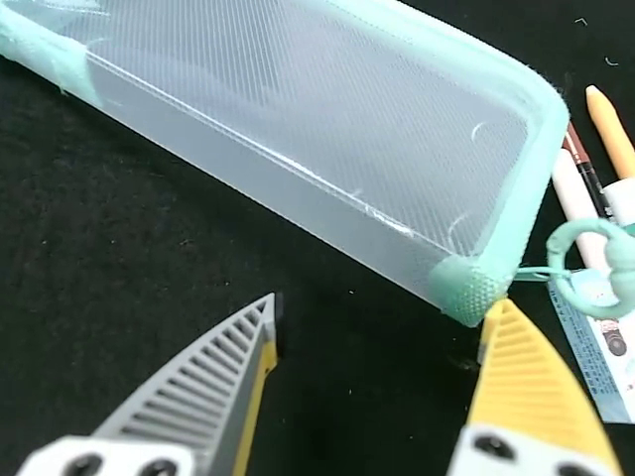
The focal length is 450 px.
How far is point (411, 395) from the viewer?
0.554 ft

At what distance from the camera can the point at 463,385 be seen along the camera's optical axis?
174 mm

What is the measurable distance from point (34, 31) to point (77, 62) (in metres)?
0.02

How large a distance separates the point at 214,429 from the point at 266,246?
10.5cm

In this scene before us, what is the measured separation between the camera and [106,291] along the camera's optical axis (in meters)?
0.16

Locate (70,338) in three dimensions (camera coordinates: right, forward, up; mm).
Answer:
(-79, 152, -36)

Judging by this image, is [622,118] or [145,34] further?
[622,118]

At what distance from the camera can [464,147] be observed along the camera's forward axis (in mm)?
186

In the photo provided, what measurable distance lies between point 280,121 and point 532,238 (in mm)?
126

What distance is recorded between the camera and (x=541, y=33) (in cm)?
26.5

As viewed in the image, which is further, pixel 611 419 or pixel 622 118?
pixel 622 118

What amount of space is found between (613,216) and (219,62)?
193 mm

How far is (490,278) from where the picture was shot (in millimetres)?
123

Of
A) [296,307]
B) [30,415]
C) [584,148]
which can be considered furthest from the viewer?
[584,148]

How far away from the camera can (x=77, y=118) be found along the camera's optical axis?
0.18 meters

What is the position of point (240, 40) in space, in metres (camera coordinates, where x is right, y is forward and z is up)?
(-0.030, 0.206, 0.087)

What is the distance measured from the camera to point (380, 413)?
16.4 centimetres
